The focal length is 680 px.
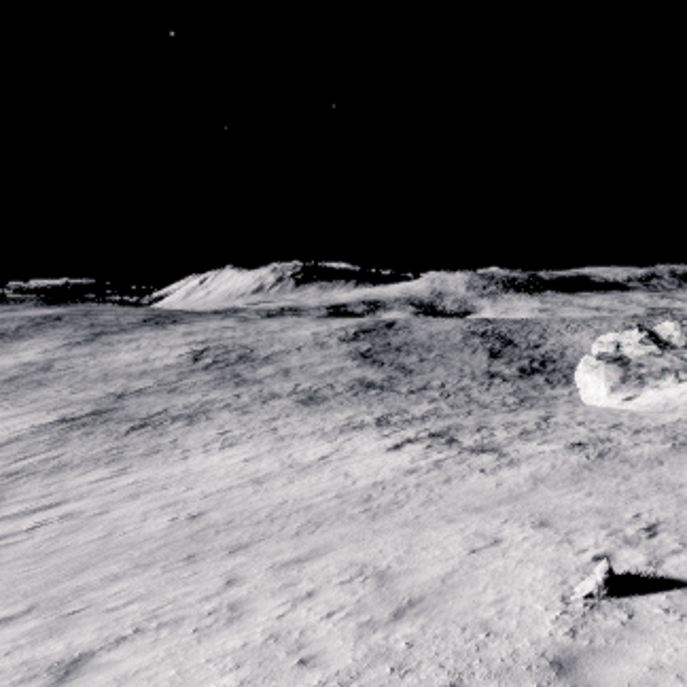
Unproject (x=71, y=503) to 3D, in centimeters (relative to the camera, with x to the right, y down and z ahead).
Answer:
(-926, 542, 2523)

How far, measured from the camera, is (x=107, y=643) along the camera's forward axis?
9.80m

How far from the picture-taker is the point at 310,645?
8268mm

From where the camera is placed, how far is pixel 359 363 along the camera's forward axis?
71598mm

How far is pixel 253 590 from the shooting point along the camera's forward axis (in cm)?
1101

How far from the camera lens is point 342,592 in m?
10.0

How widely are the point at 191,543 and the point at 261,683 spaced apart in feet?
26.9

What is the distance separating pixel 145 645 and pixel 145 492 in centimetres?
1608

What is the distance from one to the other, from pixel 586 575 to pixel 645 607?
1382 millimetres

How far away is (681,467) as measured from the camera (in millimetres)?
14357

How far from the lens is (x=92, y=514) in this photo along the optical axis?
72.1 ft

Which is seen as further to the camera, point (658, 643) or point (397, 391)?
point (397, 391)

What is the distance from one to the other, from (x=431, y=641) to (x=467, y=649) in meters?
0.53

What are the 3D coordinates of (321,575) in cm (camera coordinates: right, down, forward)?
(-28, 358, 1112)

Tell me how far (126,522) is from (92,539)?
1691 millimetres

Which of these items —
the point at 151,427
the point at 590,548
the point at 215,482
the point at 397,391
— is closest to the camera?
the point at 590,548

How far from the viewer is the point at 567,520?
38.0 feet

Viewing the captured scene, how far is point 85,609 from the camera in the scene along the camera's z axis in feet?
38.3

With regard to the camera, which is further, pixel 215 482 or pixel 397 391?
pixel 397 391

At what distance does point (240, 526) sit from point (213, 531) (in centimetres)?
63

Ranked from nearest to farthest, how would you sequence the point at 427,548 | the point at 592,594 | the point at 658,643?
the point at 658,643 < the point at 592,594 < the point at 427,548

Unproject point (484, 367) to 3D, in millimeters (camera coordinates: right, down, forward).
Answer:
(13999, 2305, 65819)

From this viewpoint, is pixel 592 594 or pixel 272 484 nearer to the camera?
pixel 592 594
